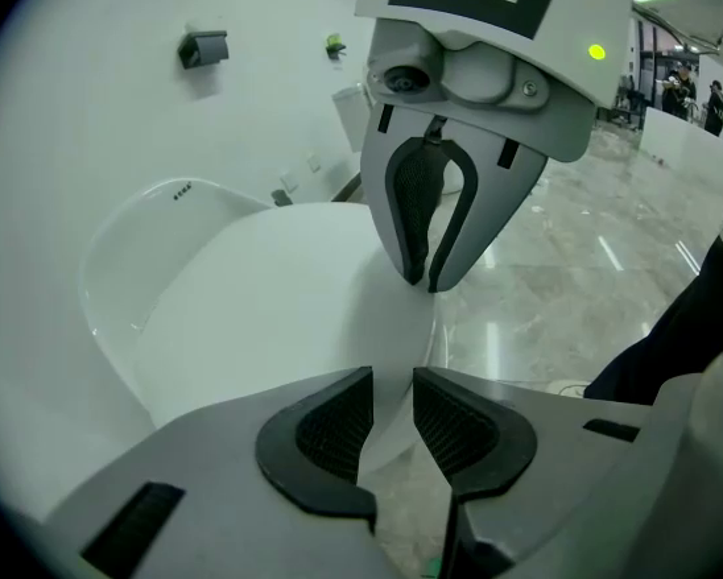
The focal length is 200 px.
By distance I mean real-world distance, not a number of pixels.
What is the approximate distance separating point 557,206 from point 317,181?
4.384ft

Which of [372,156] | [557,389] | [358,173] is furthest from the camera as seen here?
[358,173]

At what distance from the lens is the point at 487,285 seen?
58.1cm

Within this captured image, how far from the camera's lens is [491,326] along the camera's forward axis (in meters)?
0.500

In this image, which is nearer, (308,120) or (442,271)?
(442,271)

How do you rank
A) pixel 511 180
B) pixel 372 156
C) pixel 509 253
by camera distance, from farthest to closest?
pixel 509 253 > pixel 372 156 > pixel 511 180

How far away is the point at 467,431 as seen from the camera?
2.53 inches

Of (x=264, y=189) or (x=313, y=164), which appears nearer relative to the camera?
(x=264, y=189)

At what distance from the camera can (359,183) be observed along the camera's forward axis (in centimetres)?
147.8

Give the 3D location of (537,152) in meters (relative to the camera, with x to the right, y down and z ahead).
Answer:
(0.073, -0.058, 0.053)

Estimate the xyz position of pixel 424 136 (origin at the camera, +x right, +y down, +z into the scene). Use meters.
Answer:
(0.031, -0.080, 0.084)

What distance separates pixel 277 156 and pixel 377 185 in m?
1.017

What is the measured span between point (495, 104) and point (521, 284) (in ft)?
2.206

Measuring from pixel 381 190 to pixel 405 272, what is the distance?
5.9 cm

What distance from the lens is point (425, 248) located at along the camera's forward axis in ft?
0.431

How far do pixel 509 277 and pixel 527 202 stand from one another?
55.7 centimetres

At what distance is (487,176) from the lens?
0.073 meters

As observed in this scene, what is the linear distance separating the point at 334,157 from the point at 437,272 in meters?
1.414

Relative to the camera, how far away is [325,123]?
106.0 centimetres

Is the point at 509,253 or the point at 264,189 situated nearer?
the point at 509,253

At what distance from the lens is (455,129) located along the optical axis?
0.235 ft

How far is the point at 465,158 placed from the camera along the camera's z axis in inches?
3.07

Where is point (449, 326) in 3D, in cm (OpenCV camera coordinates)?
(25.7, 11.4, 55.4)
